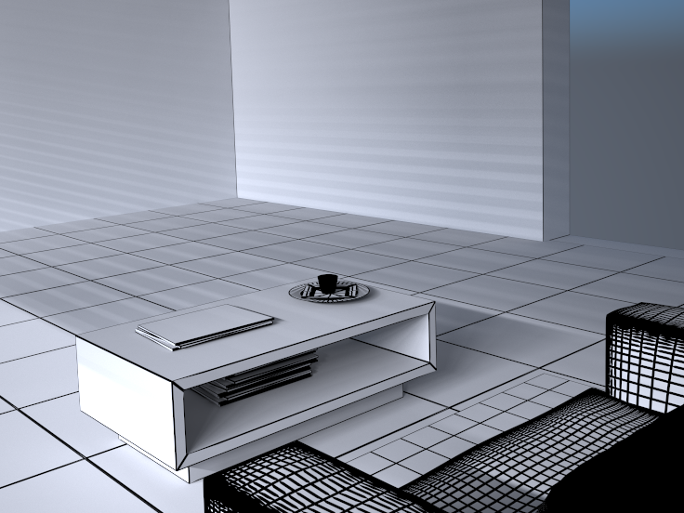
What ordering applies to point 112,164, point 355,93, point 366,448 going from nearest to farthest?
point 366,448, point 355,93, point 112,164

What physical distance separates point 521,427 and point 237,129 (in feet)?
22.9

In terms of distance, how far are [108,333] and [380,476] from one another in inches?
42.2

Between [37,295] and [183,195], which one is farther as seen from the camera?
[183,195]

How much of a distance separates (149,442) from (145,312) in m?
2.06

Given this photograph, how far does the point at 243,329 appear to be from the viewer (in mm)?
2903

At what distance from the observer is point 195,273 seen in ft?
18.1

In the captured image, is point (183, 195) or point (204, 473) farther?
point (183, 195)

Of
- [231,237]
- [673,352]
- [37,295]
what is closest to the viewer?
[673,352]

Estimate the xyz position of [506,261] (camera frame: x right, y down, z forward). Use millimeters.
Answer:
(1115, 28, 5645)

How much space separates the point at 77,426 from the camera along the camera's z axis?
313 centimetres

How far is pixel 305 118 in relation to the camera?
8002 mm

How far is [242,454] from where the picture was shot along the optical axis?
281 centimetres

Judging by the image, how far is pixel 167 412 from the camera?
2.51m

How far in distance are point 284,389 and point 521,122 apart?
3.84 metres

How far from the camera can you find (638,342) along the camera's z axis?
2.43 metres

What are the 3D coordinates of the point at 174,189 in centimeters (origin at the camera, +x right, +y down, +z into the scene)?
(-175, -70, 848)

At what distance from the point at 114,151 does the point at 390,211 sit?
2.81 m

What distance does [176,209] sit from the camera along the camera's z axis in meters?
8.32

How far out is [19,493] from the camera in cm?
264

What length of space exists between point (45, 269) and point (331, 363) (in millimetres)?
3195

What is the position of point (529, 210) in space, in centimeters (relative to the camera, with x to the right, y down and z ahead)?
(142, -36, 631)
